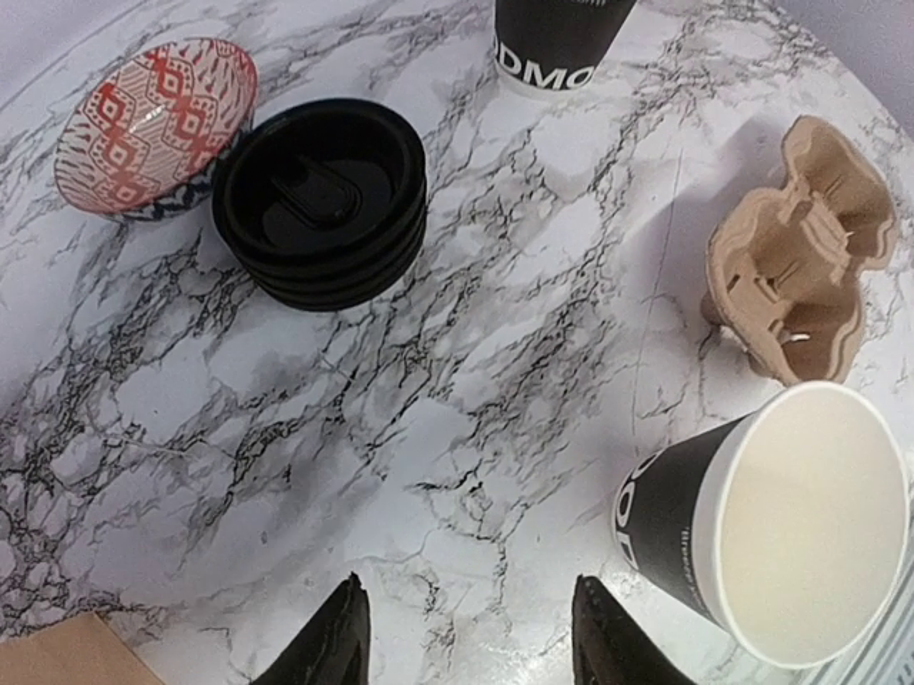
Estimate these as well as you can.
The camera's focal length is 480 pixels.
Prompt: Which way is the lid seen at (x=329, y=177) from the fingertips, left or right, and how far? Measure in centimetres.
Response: In the left-right direction, the lid seen at (x=329, y=177) is displaced from the claw by 6.1 cm left.

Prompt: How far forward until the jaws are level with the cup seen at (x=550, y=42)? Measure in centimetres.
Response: Looking down the gripper's axis, the fingertips are behind the cup seen at (x=550, y=42) by 20.5 cm.

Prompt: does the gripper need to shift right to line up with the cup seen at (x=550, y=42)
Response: Yep.

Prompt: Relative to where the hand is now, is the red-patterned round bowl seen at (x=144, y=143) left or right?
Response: To center on the red-patterned round bowl seen at (x=144, y=143), the arm must translate left.

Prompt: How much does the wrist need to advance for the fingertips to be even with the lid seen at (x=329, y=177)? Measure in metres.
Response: Looking down the gripper's axis, the fingertips are behind the lid seen at (x=329, y=177) by 0.146 m.

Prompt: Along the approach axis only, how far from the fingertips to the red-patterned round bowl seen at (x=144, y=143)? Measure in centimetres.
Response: In the pointing direction, the distance still to close between the jaws and the red-patterned round bowl seen at (x=144, y=143) is 19.2 cm.

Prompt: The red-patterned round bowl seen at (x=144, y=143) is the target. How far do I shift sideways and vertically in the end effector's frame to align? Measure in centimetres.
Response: To center the red-patterned round bowl seen at (x=144, y=143) on the tool axis, the gripper moves 19.2 cm left and 10.6 cm up.

